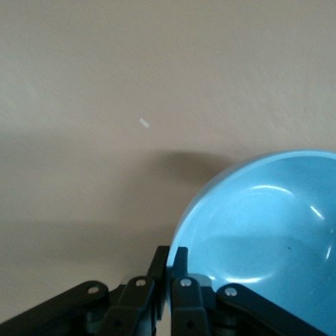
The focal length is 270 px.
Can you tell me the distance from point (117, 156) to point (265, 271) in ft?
0.445

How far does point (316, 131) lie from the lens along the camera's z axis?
22.3cm

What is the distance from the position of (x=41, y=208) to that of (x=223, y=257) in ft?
0.463

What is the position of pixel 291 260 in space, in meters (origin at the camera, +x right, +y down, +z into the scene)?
(0.083, 0.062, 0.176)

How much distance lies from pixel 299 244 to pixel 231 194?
0.191ft

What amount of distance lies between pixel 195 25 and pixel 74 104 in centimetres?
10.8

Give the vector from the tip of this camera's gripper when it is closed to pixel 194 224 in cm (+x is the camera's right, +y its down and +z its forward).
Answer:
(1.6, -2.8, 1.0)

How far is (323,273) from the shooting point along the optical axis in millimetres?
168

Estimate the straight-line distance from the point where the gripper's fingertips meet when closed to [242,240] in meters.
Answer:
0.053

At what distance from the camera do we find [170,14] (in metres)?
0.201

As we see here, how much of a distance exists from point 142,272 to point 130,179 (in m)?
0.080

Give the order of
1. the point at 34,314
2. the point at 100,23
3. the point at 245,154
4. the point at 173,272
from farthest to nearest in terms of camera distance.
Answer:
the point at 245,154 > the point at 100,23 > the point at 173,272 > the point at 34,314

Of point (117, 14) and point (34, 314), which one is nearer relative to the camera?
point (34, 314)

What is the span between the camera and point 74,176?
212mm

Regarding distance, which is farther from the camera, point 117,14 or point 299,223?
point 117,14

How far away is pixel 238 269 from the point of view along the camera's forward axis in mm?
179

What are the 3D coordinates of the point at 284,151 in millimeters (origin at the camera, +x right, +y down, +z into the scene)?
(61, -9, 138)

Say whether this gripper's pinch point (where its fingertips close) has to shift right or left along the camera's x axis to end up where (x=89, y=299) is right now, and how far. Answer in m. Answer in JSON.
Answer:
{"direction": "left", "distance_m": 0.033}

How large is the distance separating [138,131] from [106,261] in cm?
10.9

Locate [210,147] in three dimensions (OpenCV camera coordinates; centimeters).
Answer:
(3.5, -1.6, 21.8)

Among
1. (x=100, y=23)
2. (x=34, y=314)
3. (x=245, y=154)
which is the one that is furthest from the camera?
(x=245, y=154)

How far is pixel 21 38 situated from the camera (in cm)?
19.6

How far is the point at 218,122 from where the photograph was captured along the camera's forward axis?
0.215 meters

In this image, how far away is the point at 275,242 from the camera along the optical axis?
0.178 meters

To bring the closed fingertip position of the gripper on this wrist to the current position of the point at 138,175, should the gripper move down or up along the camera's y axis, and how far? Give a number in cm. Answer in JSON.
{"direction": "up", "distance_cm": 5.8}

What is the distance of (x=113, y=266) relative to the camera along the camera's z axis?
0.225m

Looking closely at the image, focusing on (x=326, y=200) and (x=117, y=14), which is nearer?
(x=326, y=200)
